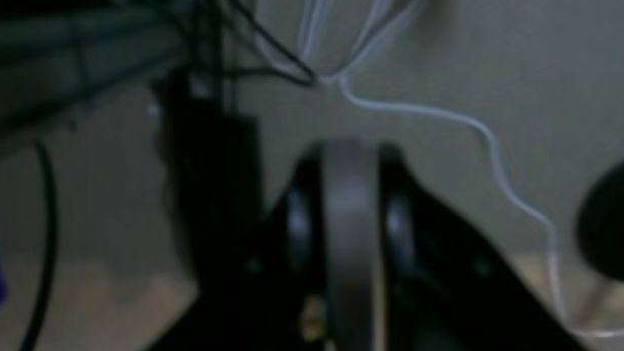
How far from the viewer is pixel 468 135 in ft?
1.47

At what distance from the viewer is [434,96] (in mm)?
438

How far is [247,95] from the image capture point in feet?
1.45

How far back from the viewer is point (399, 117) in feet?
1.45

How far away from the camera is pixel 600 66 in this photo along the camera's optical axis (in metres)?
0.43

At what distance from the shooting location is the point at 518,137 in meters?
0.45

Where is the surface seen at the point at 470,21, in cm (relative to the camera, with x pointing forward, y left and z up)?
(41.8, -12.0, 11.5)

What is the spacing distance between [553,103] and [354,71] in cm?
16.5

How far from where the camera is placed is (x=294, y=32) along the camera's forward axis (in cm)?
42.3

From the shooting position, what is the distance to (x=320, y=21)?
16.52 inches

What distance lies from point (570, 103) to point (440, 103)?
109 mm

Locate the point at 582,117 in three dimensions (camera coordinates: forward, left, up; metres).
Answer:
(0.442, -0.224, 0.048)

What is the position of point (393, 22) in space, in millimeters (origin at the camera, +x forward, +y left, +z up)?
(419, -62, 112)

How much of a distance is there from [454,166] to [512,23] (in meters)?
0.12

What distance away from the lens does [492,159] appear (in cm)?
45.5
